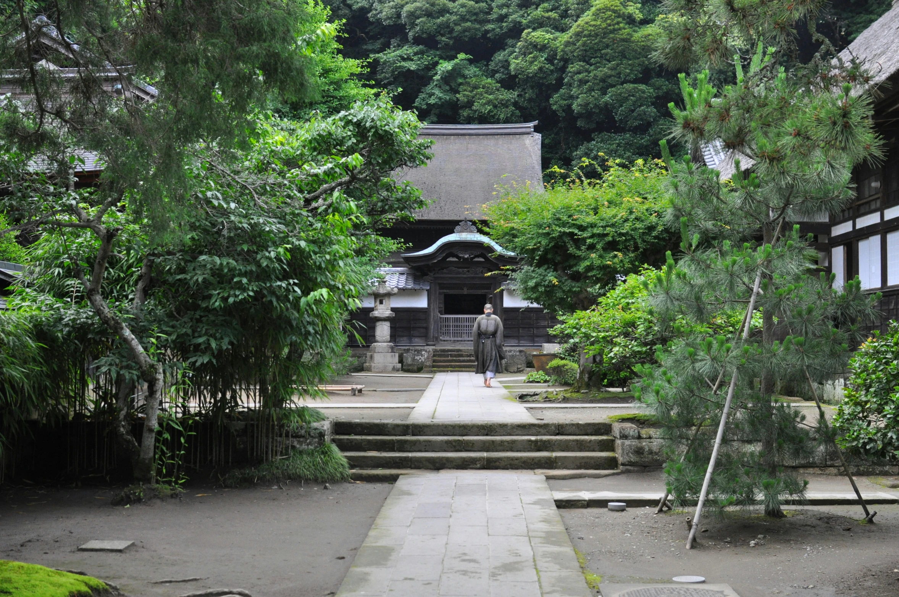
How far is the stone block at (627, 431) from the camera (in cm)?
747.7
